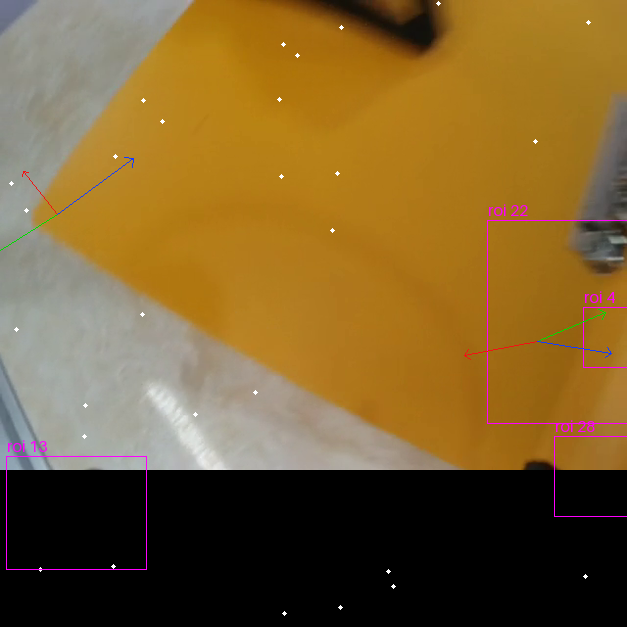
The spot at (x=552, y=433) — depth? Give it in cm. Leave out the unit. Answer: 21.2
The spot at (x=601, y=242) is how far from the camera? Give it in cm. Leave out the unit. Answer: 23.4
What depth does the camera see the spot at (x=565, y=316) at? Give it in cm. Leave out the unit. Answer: 22.8
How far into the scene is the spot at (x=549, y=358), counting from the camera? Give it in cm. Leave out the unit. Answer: 22.3
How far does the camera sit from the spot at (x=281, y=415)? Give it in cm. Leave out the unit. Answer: 25.5
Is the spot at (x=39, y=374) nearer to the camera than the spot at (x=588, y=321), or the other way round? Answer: spot at (x=588, y=321)
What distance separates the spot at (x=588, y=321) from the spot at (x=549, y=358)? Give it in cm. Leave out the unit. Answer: 2.8
